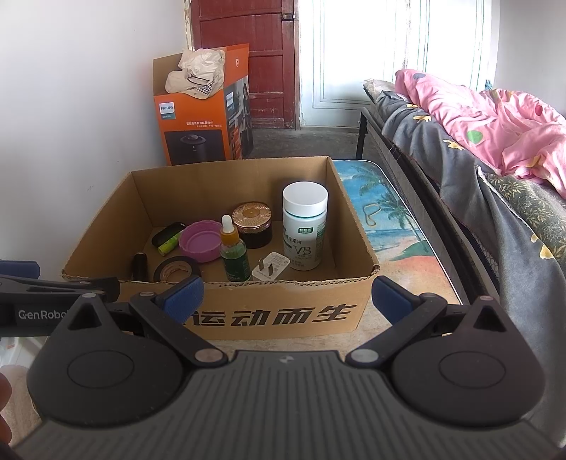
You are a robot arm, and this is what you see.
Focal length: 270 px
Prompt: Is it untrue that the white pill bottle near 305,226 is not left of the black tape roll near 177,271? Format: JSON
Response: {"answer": "no"}

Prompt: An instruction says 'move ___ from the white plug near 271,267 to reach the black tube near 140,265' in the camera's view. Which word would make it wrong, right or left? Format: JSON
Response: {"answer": "right"}

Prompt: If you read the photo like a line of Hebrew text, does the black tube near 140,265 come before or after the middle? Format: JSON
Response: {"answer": "after"}

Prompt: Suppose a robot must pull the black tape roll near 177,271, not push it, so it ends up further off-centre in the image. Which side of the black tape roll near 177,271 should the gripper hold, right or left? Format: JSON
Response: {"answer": "left"}

